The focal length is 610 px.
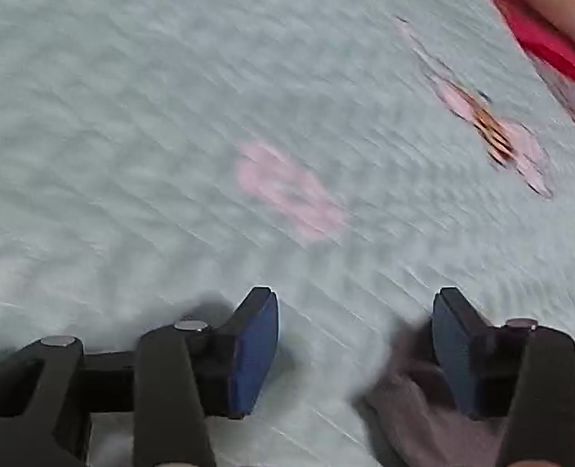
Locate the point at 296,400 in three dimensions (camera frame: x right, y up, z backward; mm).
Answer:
(2, -52, -187)

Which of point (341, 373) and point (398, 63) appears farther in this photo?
point (398, 63)

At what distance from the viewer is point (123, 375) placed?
0.097 meters

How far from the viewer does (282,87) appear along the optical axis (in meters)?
0.289

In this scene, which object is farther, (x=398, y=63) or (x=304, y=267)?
(x=398, y=63)

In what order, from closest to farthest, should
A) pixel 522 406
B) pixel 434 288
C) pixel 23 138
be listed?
pixel 522 406
pixel 23 138
pixel 434 288

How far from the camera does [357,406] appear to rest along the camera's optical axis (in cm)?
20.3

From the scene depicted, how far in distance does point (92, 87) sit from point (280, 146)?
90mm

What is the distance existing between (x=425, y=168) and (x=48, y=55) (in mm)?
220

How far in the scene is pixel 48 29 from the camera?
0.199 m

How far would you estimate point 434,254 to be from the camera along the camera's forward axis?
0.958 ft

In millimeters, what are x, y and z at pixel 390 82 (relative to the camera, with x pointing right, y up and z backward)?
(64, 94, -368)

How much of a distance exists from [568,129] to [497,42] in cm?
14.0

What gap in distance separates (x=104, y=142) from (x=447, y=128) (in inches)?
10.26

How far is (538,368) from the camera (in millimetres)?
88

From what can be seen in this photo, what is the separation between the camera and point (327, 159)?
28.0 centimetres

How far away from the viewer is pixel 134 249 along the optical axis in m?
0.175
